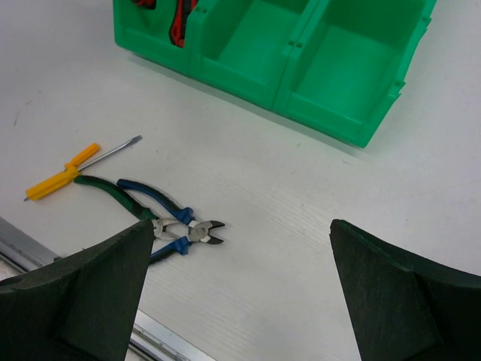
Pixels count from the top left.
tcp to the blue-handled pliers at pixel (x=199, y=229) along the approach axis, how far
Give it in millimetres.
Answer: Around 104 mm forward.
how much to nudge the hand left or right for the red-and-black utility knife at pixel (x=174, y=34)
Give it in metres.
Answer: About 0.087 m to the left.
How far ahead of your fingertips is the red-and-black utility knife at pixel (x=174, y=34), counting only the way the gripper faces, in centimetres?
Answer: 32.4 cm more.
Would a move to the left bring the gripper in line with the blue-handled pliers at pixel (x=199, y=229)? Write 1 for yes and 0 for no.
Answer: 1
